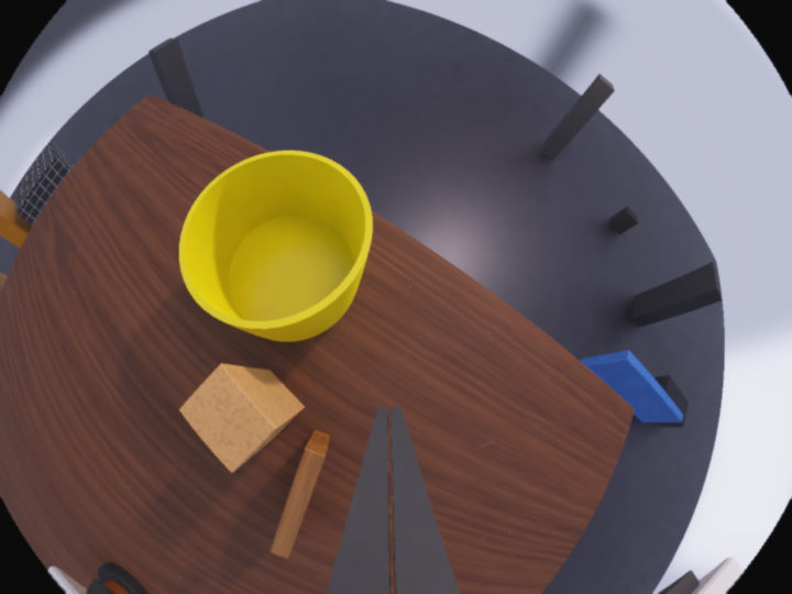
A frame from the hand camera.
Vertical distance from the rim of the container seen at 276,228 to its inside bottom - 80 mm
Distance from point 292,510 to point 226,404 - 86 mm
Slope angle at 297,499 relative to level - 0 degrees
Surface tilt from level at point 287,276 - 0 degrees
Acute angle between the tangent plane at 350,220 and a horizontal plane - 87 degrees
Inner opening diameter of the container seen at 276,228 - 126 mm
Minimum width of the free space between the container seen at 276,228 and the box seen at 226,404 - 22 mm
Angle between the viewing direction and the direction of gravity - 20 degrees
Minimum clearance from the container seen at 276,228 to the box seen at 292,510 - 73 mm
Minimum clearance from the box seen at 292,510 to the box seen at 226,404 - 19 mm
